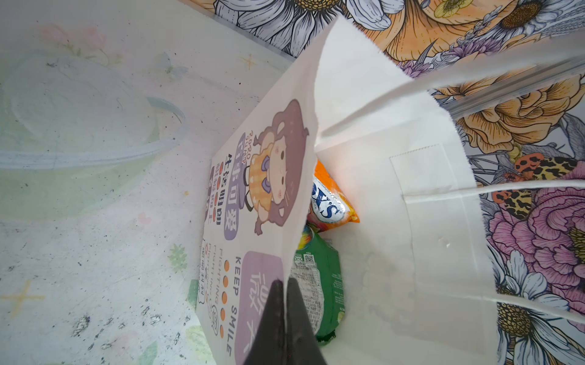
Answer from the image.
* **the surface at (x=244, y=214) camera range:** 0.152m
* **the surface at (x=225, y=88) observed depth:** 0.368m
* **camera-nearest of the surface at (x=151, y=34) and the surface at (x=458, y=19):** the surface at (x=151, y=34)
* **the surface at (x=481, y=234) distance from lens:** 0.153m
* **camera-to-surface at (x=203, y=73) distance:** 0.352m
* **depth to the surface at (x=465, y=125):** 0.627m
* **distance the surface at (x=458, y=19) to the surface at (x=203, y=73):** 0.495m
